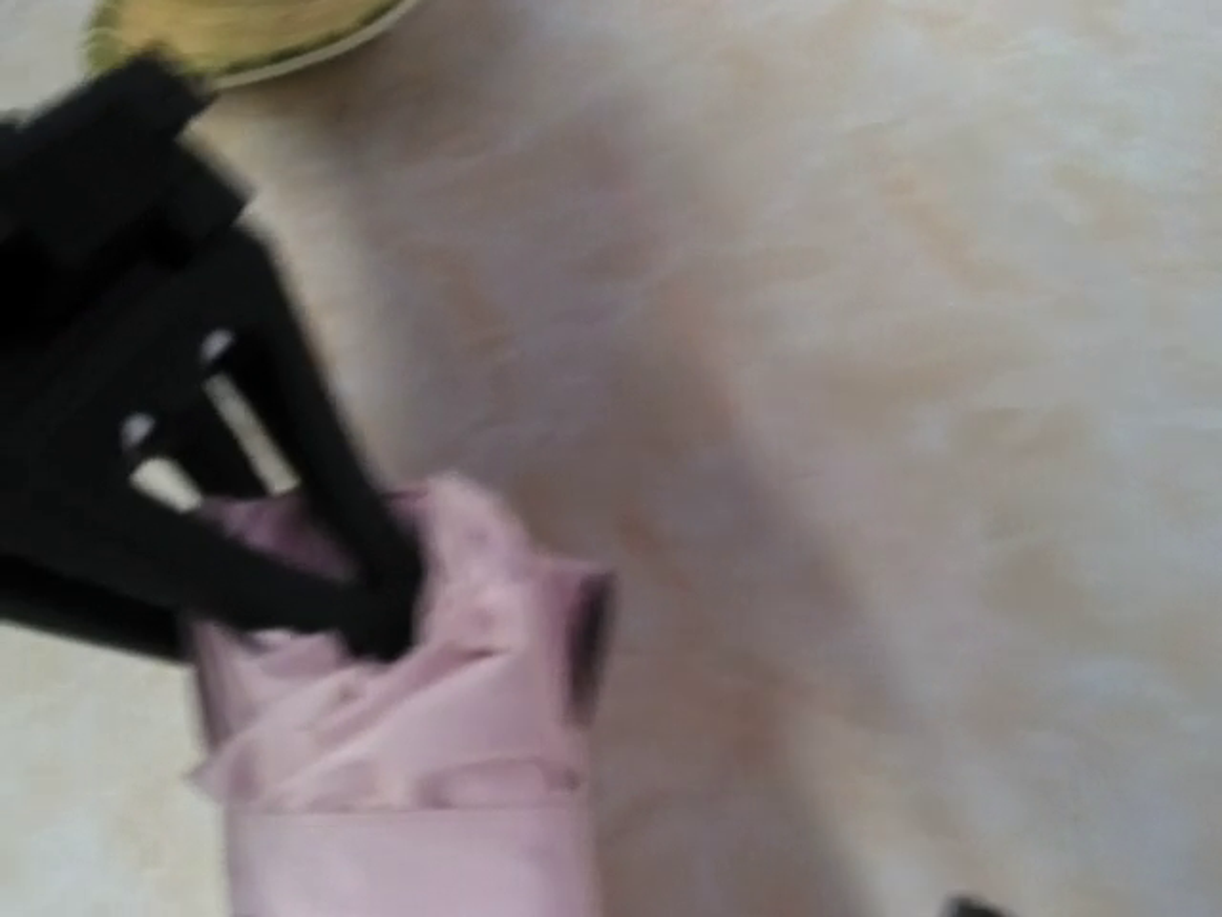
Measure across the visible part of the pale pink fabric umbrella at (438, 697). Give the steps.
Real size: about 6.3 cm
Edges: (199, 697), (571, 697)
Size in pixels = 571 - 199 = 372 px
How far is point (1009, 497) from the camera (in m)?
0.247
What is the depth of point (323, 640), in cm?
15.0
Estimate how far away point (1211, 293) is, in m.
0.259
